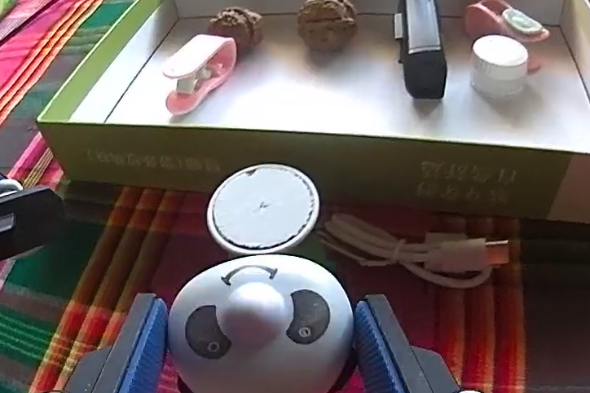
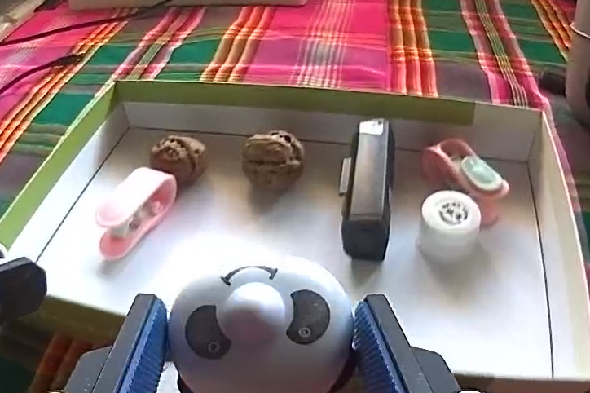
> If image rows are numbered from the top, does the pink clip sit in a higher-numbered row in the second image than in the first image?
Yes.
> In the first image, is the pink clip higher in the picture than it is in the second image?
Yes.
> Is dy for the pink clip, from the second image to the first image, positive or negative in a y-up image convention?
Positive.
